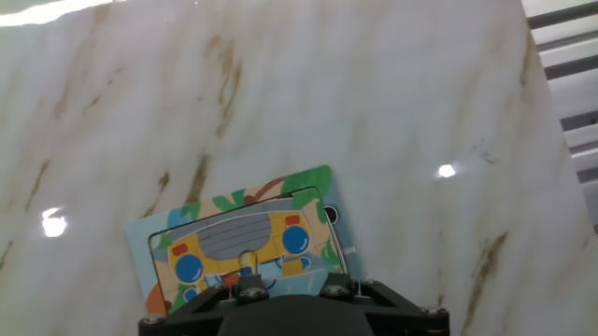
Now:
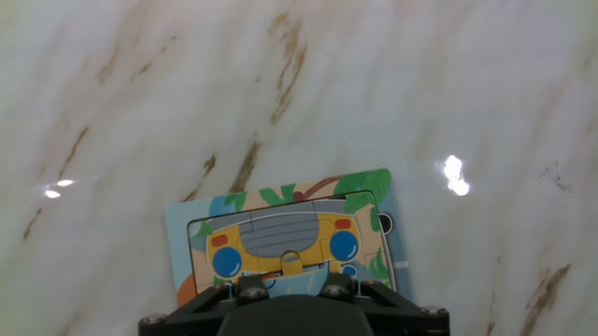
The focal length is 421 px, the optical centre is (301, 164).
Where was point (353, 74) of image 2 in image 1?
[287, 82]
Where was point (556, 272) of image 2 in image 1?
[495, 240]
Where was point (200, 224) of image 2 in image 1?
[160, 236]
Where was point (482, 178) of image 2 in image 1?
[415, 163]
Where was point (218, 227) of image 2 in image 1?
[177, 237]
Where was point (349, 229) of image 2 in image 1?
[299, 223]
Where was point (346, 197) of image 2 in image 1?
[292, 195]
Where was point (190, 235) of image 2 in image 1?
[151, 248]
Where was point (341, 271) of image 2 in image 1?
[299, 263]
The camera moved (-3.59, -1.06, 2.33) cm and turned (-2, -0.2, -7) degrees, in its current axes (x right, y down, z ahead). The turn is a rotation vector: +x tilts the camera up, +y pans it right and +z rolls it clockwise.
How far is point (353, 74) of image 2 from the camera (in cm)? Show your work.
In image 1: (287, 82)
Lens distortion: small
With the camera's turn undone = (287, 82) rotated by (2, 0.2, 7) degrees = (299, 66)
Shift in x = 299 - 353 = -54 px
Pixels from centre = 299 - 301 = -2 px
Depth = (focal length * move right - pixels from centre * move ahead) / shift = (421 * (-3.59) - (-2) * 2.33) / (-54) = (-1511.39 - (-4.66)) / (-54) = -1506.73 / (-54) = 27.9 cm
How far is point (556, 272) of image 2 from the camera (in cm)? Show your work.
In image 1: (495, 240)
Lens distortion: small
With the camera's turn undone = (495, 240) rotated by (2, 0.2, 7) degrees = (486, 248)
Shift in x = 486 - 556 = -70 px
Pixels from centre = 486 - 301 = 185 px
Depth = (focal length * move right - pixels from centre * move ahead) / shift = (421 * (-3.59) - 185 * 2.33) / (-70) = (-1511.39 - 431.05) / (-70) = -1942.44 / (-70) = 27.7 cm
